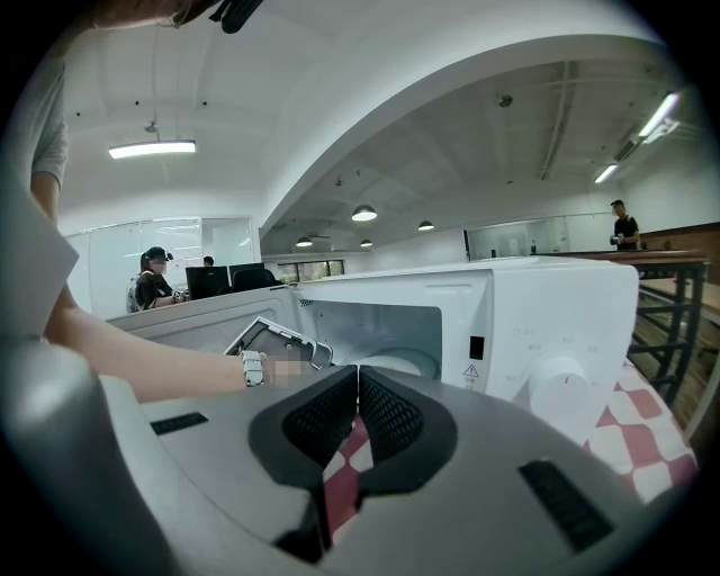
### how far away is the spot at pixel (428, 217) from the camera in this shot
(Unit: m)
4.966 m.

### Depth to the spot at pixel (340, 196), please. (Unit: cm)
406.3 cm.

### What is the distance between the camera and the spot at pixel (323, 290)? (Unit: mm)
264 mm.

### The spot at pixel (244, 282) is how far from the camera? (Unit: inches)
42.1 in.

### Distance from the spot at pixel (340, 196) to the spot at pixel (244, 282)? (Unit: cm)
379.2 cm.

